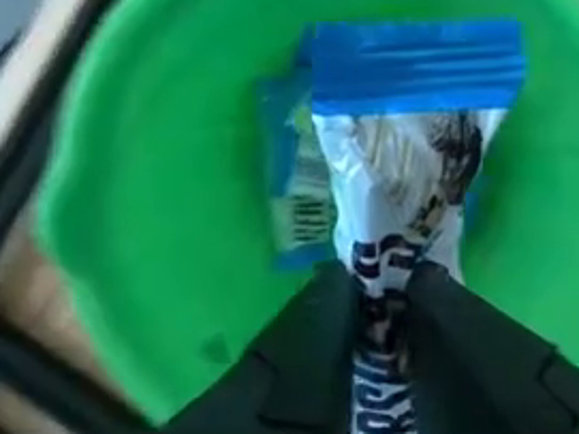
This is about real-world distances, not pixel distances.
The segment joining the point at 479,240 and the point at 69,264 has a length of 6.0 in.
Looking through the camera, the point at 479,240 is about 10.5 in away.
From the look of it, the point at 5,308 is 14.0 in from the camera.
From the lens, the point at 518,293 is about 9.2 in away.
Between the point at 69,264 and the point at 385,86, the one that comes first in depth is the point at 385,86.
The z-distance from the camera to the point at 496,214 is 10.2 in.
